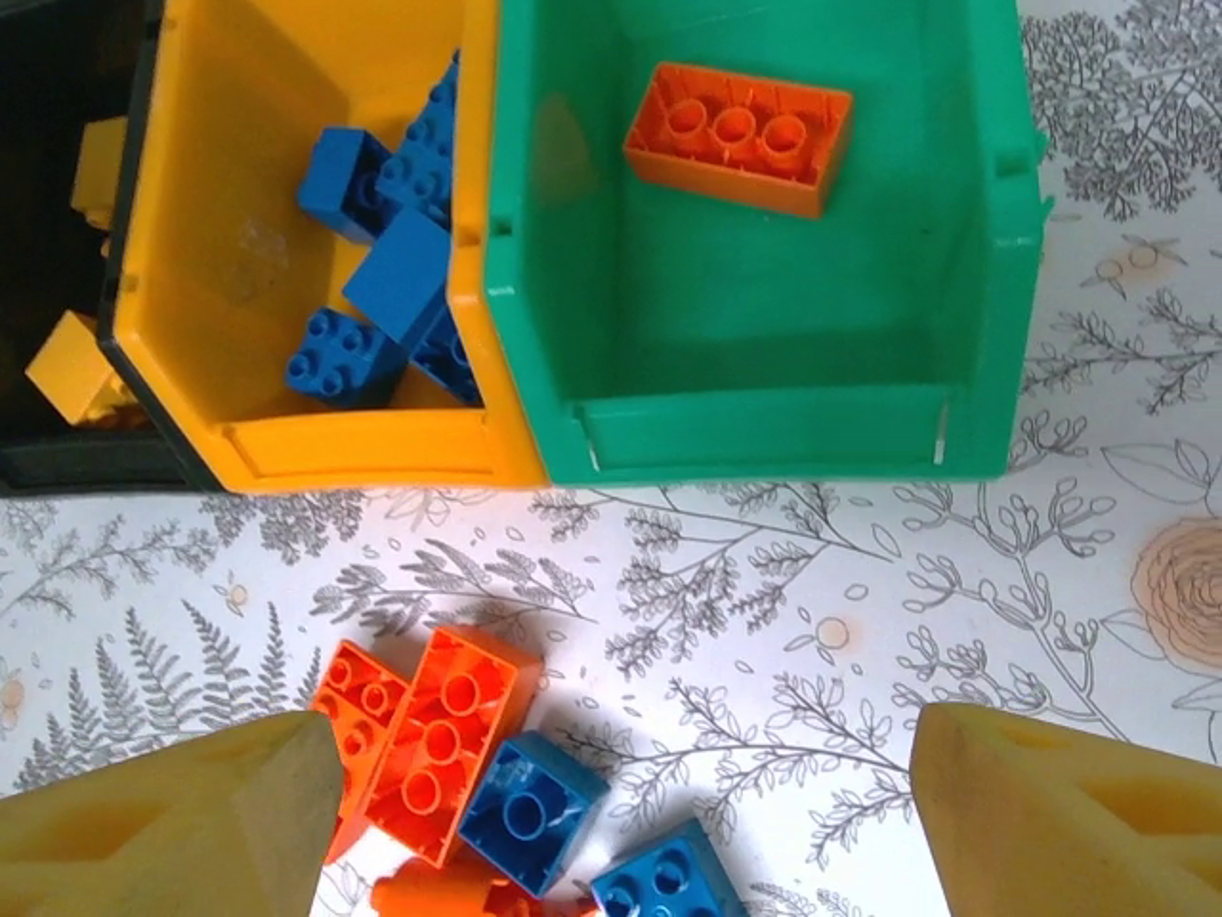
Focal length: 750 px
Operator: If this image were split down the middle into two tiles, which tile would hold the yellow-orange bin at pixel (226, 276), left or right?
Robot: left
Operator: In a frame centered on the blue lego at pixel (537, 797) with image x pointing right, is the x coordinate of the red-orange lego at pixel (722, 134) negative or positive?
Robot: positive
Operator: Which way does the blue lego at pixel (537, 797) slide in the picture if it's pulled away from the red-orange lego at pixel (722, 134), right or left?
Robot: left
